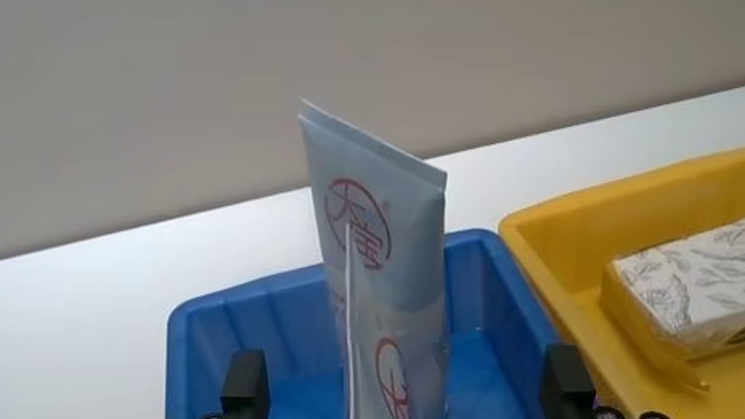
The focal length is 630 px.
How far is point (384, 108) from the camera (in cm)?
49.6
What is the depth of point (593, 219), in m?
0.360
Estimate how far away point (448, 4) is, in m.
0.456
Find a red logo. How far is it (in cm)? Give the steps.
Location: (349, 204)
Edges: (336, 179), (379, 267)
Span in the image = sqrt((379 - 336)^2 + (267 - 179)^2) = 98 px
Actual span ≈ 3.7 cm
Distance = focal length * actual span / span in the image = 630 * 3.7 / 98 = 23.8 cm
